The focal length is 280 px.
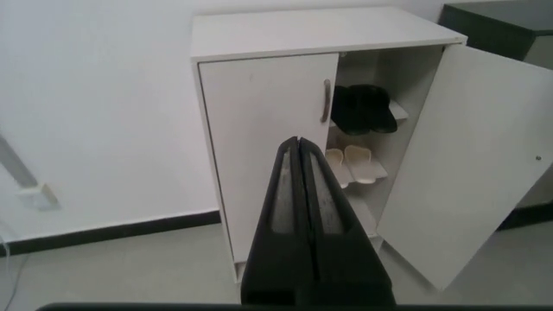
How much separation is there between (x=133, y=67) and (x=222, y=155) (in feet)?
1.004

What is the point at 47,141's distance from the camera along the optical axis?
66.4 centimetres

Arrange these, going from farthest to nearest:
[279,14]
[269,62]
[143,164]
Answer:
[143,164] > [279,14] > [269,62]

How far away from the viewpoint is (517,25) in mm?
506

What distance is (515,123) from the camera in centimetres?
43.1

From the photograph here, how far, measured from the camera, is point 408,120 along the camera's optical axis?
2.014 feet

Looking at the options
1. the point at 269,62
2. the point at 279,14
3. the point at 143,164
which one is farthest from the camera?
the point at 143,164

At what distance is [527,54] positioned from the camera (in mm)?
504

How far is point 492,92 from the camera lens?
1.437ft

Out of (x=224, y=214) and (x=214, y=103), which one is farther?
(x=224, y=214)

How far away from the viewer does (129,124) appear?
68.0 cm

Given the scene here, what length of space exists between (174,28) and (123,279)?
701 millimetres

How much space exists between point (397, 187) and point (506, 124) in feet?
0.886

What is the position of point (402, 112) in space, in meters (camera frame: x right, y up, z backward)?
(0.278, 0.103, -0.617)

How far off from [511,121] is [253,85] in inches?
15.78

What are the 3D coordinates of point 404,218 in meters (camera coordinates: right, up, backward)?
(0.315, -0.144, -0.686)

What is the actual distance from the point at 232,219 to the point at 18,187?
1.886 ft

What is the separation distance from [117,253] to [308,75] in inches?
32.01

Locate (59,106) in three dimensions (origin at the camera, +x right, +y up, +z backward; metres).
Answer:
(-0.477, 0.117, -0.619)

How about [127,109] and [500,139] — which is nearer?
[500,139]

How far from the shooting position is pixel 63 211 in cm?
80.4

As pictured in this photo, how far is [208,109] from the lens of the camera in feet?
1.395
